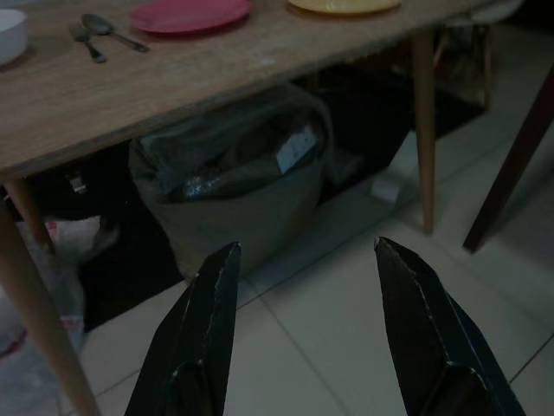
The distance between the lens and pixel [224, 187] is 77.6cm.
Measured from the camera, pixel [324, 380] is 81.9cm away.
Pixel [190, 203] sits 78.5cm from the camera.
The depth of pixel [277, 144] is 80.1cm.
